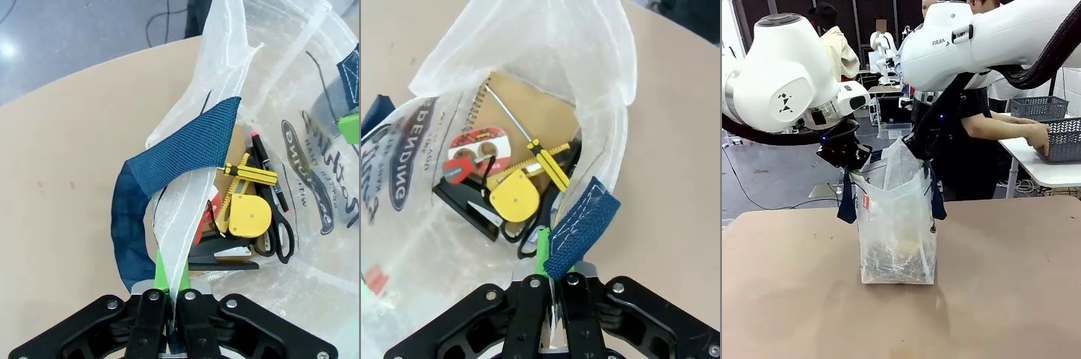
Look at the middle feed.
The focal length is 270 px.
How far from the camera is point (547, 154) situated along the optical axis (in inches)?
14.47

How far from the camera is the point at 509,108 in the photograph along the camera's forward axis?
1.200ft

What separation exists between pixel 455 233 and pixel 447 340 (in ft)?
1.186

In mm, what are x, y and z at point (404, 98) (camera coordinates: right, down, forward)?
(-223, -136, 398)

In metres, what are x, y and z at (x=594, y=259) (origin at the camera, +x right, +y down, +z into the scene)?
(0.086, 0.125, 0.408)

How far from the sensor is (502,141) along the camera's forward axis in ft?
1.233

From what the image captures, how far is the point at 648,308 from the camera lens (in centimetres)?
8.5

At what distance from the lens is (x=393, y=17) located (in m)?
0.378

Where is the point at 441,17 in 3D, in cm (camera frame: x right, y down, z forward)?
(-16.0, -26.8, 37.3)

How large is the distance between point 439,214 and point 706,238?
0.439 m

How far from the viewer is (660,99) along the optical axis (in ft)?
1.148

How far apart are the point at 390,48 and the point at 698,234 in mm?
608

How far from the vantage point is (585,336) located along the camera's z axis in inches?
2.92

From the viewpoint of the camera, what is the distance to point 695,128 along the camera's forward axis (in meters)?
0.354

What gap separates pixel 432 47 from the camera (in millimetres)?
382

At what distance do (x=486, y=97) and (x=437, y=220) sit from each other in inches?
8.18

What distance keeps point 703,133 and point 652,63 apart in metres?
0.127
